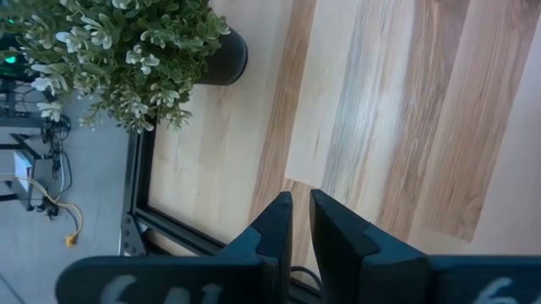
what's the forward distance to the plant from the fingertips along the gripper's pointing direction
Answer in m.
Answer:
~0.089 m
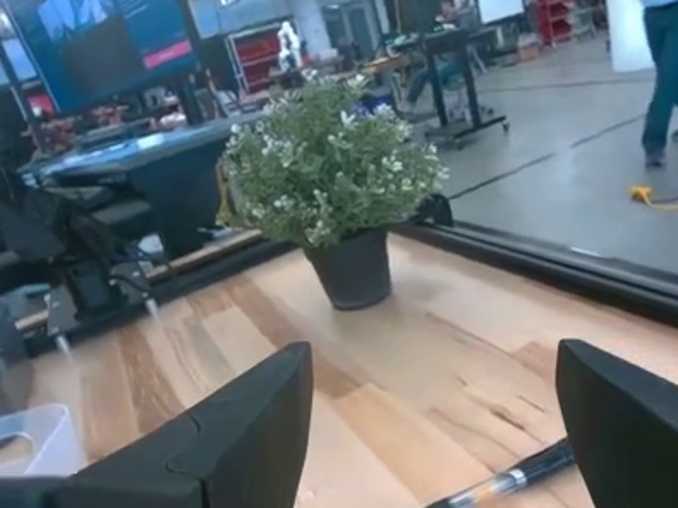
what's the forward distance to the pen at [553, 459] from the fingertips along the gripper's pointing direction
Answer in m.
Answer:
~0.152 m
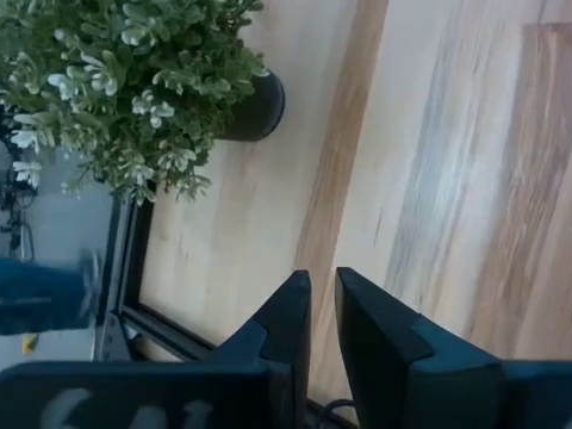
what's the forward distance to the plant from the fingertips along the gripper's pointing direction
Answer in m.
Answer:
~0.107 m
